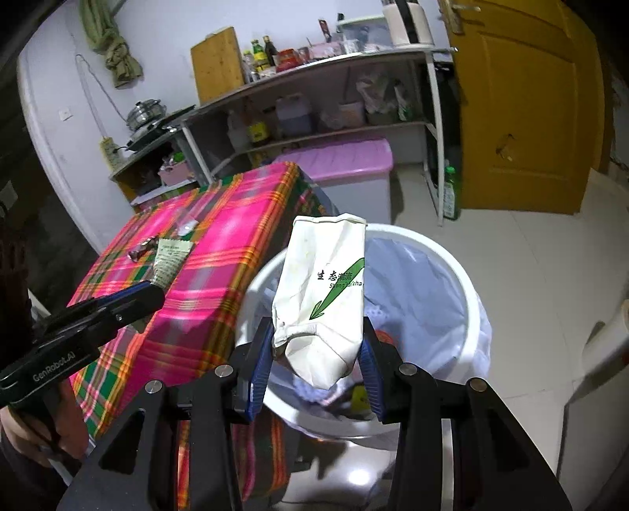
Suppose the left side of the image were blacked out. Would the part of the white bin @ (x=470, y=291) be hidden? No
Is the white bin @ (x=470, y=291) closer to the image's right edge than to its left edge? Yes
